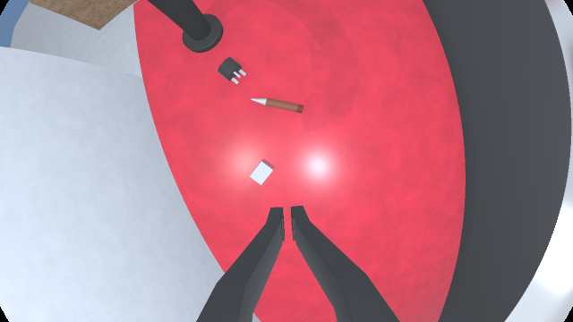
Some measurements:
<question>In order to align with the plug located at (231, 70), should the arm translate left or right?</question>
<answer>left</answer>
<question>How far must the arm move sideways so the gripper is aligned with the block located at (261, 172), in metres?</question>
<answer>0.044 m to the left</answer>
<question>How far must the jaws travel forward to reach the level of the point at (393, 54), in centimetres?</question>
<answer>about 27.1 cm</answer>
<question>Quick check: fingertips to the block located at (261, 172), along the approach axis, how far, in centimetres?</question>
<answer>about 24.8 cm</answer>
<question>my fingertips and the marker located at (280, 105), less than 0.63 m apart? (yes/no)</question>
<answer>yes</answer>
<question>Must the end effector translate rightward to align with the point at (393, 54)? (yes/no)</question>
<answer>yes</answer>
